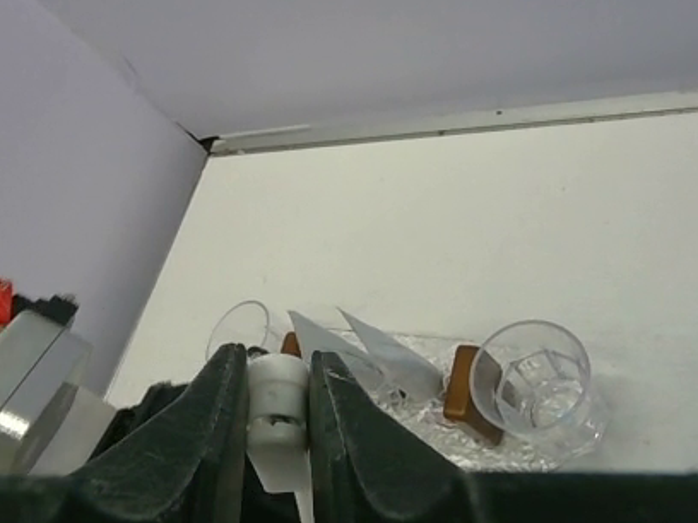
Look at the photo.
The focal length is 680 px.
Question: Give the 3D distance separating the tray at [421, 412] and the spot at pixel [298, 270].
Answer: About 26.2 centimeters apart.

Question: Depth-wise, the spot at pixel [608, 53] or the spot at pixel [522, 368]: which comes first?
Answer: The spot at pixel [522, 368] sits closer.

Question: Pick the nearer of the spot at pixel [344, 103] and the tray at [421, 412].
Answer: The tray at [421, 412], by the look of it.

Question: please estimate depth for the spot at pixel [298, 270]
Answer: Approximately 77.7 centimeters.

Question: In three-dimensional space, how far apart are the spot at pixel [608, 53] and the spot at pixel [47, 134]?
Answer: Roughly 64.9 centimeters.

